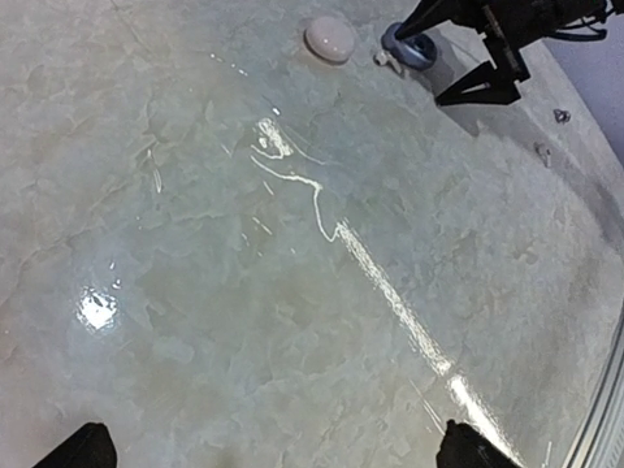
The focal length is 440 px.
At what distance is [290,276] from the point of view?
30.8cm

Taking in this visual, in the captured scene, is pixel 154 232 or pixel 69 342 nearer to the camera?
pixel 69 342

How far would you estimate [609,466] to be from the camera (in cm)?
43.6

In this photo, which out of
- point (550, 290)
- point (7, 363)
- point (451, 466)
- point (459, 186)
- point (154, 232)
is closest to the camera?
point (451, 466)

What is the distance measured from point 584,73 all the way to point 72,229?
2.888ft

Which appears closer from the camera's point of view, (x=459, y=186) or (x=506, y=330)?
(x=506, y=330)

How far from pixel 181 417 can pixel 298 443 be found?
0.266 feet

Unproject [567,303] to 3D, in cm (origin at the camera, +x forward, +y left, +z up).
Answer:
(46.7, -30.7, -8.3)

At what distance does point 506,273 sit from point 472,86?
19.9 centimetres

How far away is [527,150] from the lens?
0.52m

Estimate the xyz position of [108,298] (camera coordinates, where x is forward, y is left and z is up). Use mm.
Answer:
(245, 122, -40)

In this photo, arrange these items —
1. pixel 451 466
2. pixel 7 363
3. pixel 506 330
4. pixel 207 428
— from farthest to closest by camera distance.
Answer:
1. pixel 506 330
2. pixel 207 428
3. pixel 7 363
4. pixel 451 466

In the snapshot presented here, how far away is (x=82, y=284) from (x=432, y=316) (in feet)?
0.88

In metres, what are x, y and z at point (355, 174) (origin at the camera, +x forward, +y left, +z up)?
(0.364, -0.036, 0.049)

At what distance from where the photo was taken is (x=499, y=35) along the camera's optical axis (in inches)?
14.00

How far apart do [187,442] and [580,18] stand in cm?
47.0

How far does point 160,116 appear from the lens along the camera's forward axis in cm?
29.7

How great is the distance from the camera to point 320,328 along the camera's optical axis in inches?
12.09

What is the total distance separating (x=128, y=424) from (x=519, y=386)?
13.88 inches

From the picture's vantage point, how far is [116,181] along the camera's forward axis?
26.9cm

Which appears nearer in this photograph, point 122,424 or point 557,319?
point 122,424

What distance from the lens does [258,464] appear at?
25.7 cm

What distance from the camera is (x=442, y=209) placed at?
0.40 meters
